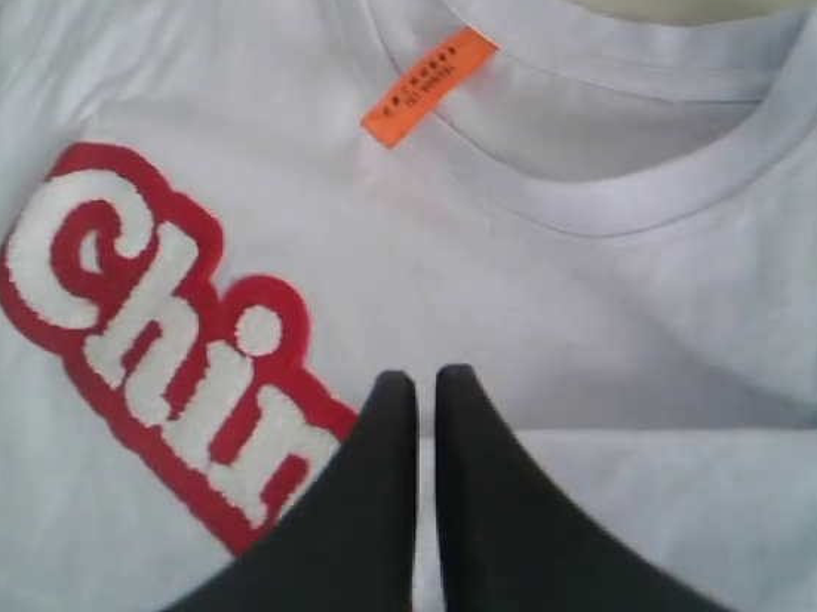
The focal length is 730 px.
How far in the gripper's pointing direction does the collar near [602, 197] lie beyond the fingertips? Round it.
10 centimeters
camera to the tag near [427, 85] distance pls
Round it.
24 centimeters
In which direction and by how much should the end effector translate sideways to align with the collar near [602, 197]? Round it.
5 centimeters to the right
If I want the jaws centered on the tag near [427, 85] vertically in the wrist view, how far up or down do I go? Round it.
3 centimeters up
